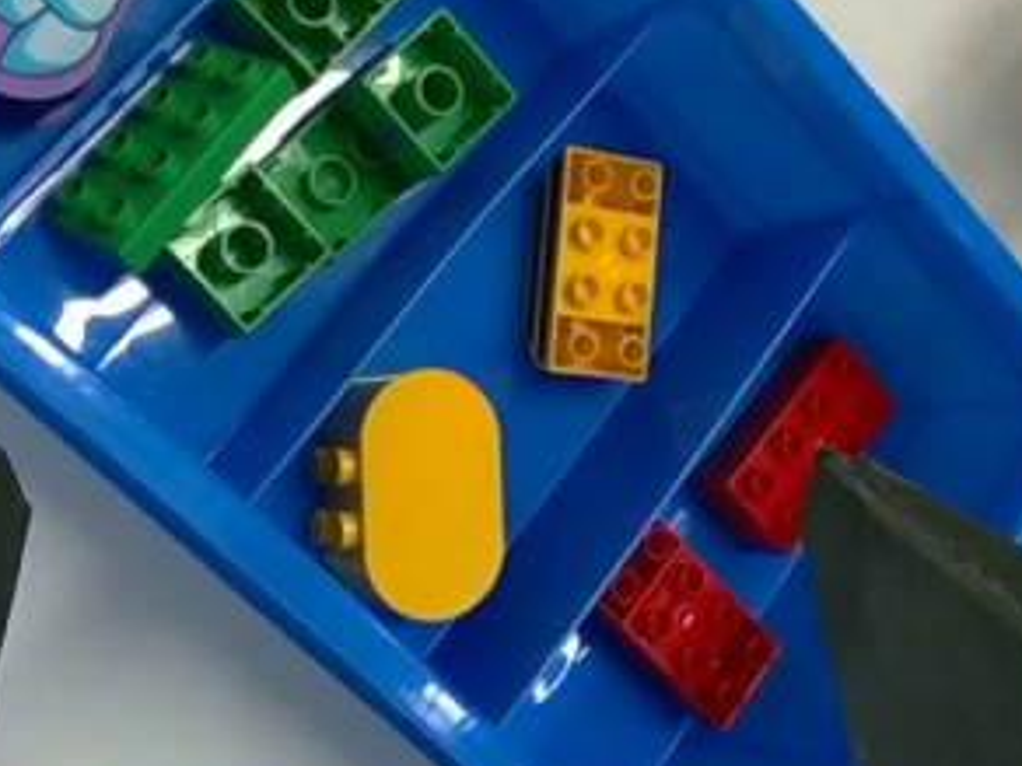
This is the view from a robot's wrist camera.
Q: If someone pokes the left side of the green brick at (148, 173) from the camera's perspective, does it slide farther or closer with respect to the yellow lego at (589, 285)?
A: closer
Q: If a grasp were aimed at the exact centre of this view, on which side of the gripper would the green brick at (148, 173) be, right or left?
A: left
